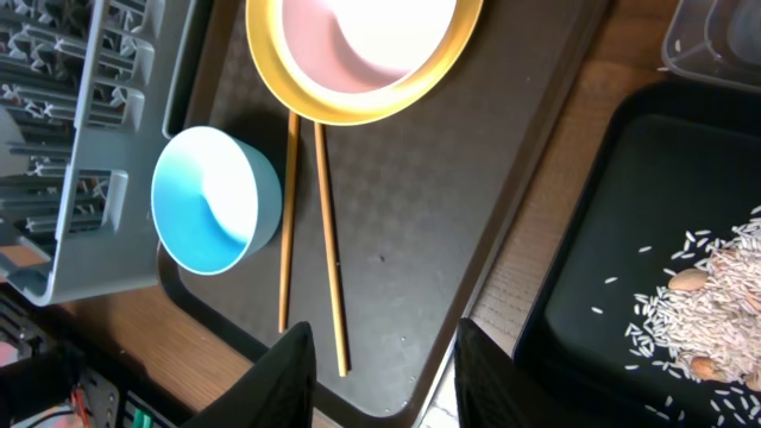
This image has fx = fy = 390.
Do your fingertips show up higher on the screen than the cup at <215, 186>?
No.
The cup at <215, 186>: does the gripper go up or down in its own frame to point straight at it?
It's down.
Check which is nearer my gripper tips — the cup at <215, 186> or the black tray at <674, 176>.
The black tray, it's closer.
